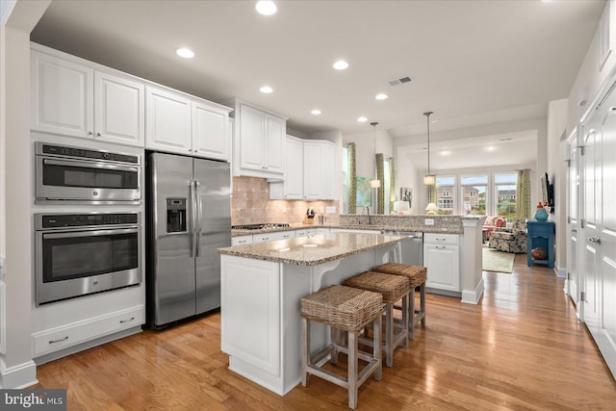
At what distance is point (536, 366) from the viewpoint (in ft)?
7.59

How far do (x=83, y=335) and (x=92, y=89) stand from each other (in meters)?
1.98

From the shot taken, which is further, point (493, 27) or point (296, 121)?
point (296, 121)

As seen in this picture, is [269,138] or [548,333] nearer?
[548,333]

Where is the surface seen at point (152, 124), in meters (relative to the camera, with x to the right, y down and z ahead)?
(-1.48, -0.77, 3.00)

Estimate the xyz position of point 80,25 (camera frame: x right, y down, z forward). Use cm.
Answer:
(-178, -140, 246)

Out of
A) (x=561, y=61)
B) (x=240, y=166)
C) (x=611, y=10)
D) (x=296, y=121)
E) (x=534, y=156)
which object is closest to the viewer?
(x=611, y=10)

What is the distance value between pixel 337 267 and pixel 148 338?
6.03ft

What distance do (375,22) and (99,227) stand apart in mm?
2741

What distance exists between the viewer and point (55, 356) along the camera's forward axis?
2.43 m

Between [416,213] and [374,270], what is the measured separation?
10.3 meters

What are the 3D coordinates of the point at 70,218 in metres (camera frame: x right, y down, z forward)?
(-1.82, 0.10, 2.43)

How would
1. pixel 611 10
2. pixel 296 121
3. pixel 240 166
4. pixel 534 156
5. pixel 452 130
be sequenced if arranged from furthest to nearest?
pixel 534 156 > pixel 452 130 > pixel 296 121 > pixel 240 166 > pixel 611 10

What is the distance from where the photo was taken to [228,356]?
2477mm

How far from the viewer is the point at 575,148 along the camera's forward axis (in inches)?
138

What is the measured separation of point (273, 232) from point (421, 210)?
33.6 ft

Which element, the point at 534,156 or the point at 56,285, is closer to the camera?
the point at 56,285

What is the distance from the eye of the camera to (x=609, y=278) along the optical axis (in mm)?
2246

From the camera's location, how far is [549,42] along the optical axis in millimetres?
2713

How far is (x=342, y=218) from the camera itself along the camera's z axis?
562 centimetres

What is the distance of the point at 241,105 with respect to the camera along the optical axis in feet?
13.6

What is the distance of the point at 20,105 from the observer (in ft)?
6.79

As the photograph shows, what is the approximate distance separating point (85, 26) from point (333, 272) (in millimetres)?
2739
